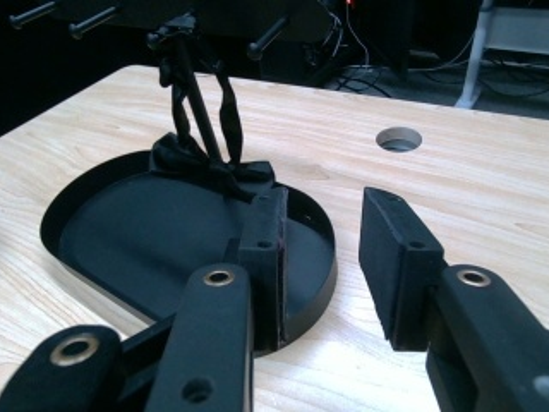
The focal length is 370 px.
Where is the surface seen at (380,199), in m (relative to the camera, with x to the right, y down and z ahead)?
(0.027, -0.002, 0.095)

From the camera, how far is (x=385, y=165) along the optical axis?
380 mm

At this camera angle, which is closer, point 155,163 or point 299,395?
point 299,395

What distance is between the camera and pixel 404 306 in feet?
0.25

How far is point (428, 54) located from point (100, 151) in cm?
184.8

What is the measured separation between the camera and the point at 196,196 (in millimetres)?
391

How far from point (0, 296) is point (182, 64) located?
0.887 ft

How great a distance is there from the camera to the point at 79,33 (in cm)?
24.7

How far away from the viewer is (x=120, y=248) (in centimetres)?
35.6

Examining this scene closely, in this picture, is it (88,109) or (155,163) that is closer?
(155,163)

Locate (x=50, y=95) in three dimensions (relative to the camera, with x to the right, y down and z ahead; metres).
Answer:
(-0.559, -0.278, 0.959)

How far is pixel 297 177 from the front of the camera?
390 millimetres

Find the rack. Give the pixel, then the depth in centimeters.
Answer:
[184,31], 21.9 centimeters

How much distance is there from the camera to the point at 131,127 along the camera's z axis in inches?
20.94

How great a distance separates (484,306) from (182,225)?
1.072ft

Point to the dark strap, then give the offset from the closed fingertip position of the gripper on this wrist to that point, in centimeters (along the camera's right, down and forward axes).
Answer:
[227,110], offset (-4.7, -7.2, 14.6)

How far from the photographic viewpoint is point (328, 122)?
0.46m

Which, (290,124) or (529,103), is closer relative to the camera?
(290,124)

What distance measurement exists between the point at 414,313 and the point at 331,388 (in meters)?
0.18
